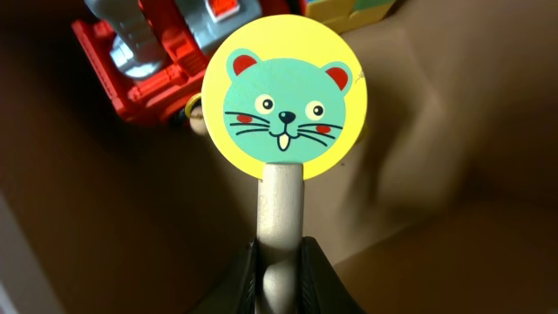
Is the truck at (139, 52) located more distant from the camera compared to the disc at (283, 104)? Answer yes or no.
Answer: Yes
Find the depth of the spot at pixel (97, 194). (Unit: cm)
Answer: The camera is 14.2 cm from the spot at pixel (97, 194).
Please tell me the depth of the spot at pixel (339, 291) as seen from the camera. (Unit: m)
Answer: Around 0.063 m.
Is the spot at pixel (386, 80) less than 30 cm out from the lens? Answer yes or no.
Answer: Yes
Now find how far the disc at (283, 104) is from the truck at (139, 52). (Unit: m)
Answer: Best guess: 0.066 m.
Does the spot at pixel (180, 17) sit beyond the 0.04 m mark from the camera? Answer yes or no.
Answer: Yes
